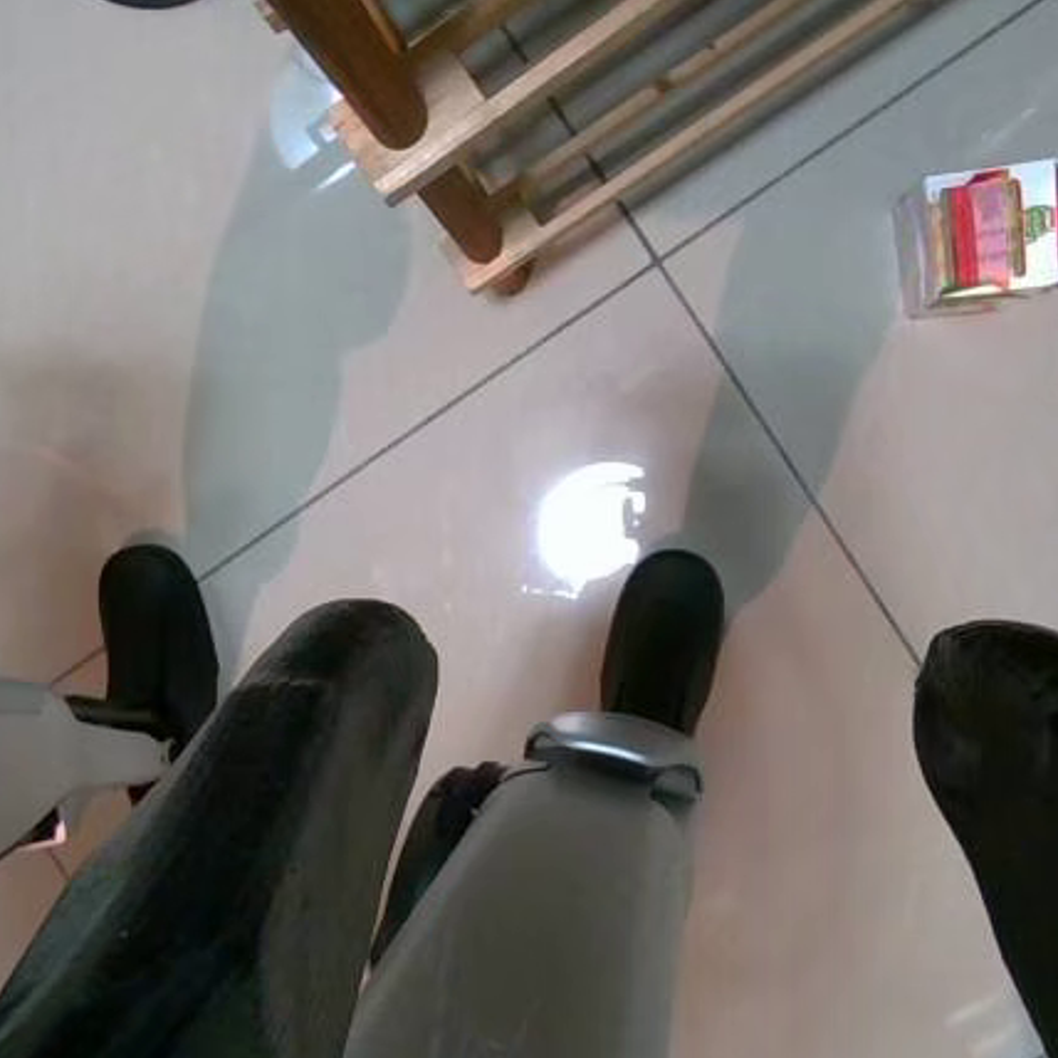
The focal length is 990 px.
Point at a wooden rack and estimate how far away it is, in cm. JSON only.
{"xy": [418, 124], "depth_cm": 37.0}
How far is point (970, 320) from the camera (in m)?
0.605
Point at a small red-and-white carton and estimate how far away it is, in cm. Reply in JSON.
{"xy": [990, 236], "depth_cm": 54.6}
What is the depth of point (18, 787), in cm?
46.0
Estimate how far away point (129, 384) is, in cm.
67.2
